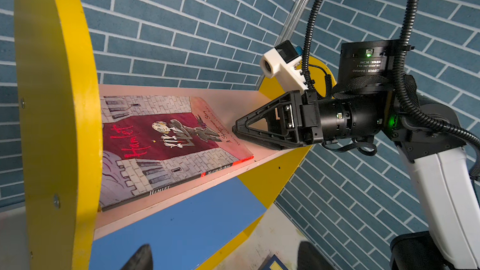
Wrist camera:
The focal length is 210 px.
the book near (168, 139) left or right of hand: left
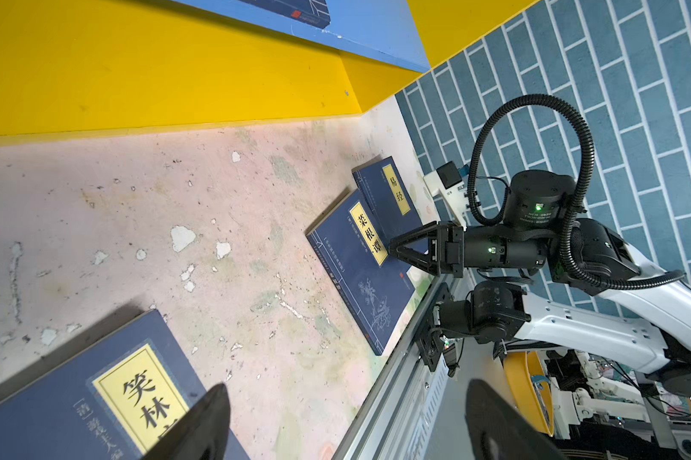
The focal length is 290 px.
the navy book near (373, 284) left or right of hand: right
